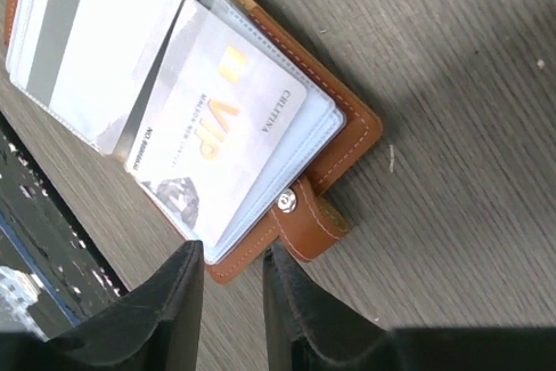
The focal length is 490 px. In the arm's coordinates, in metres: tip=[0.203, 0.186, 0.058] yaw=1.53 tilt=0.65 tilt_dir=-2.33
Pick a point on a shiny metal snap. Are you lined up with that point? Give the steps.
Shiny metal snap: at (287, 198)
Spot straight below the gripper: (281, 205)
Gap right in the image ≈ 0.002 m
Gap up in the image ≈ 0.003 m
Image right, in the arm's axes = (cos(yaw), sin(yaw)) = (cos(1.53), sin(1.53)) = (0.041, 0.999)
Image up, in the arm's axes = (-sin(yaw), cos(yaw)) = (-0.999, 0.041)
Move = gap right × image right + gap up × image up = 0.002 × (0.041, 0.999) + 0.003 × (-0.999, 0.041) = (-0.003, 0.002) m
Goal = tip + move = (0.203, 0.186) + (-0.003, 0.002) = (0.200, 0.188) m
Distance to move = √((-0.003)² + 0.002²) = 0.004 m
Lined up (within 0.02 m)? 0.004 < 0.02, so yes
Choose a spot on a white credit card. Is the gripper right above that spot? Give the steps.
White credit card: at (227, 98)
Spot straight below the gripper: (281, 205)
Gap right in the image ≈ -0.022 m
Gap up in the image ≈ 0.036 m
Image right, in the arm's axes = (cos(yaw), sin(yaw)) = (cos(1.53), sin(1.53)) = (0.041, 0.999)
Image up, in the arm's axes = (-sin(yaw), cos(yaw)) = (-0.999, 0.041)
Move = gap right × image right + gap up × image up = -0.022 × (0.041, 0.999) + 0.036 × (-0.999, 0.041) = (-0.037, -0.021) m
Goal = tip + move = (0.203, 0.186) + (-0.037, -0.021) = (0.166, 0.165) m
Distance to move = √((-0.037)² + (-0.021)²) = 0.043 m
Lined up (within 0.02 m)? 0.043 ≥ 0.02, so no
